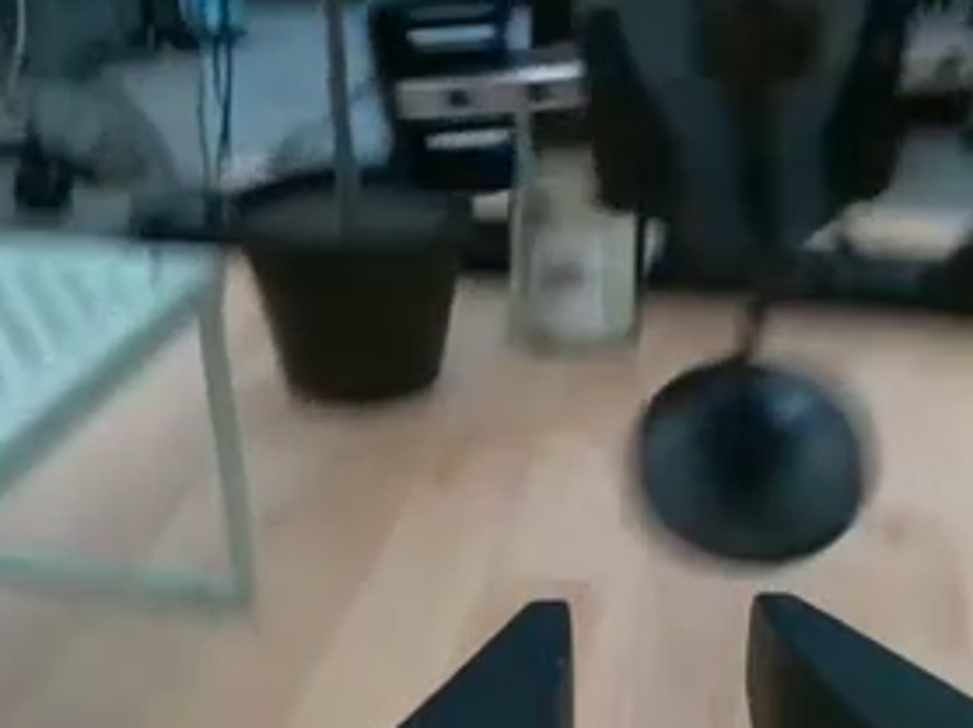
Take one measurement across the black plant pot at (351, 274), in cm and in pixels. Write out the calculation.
True size ≈ 9.2 cm
Opposite edges: (257, 285), (453, 285)
Apparent size = 453 − 257 = 196 px
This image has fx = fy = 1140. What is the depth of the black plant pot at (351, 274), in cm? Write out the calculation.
Depth = focal length × true size / apparent size = 1140 × 9.2 / 196 = 53.5 cm
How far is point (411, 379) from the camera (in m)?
0.57
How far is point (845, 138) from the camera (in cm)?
25.7
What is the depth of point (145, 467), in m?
0.52
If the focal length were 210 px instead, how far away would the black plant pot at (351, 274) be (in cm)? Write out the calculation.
Depth = focal length × true size / apparent size = 210 × 9.2 / 196 = 9.9 cm
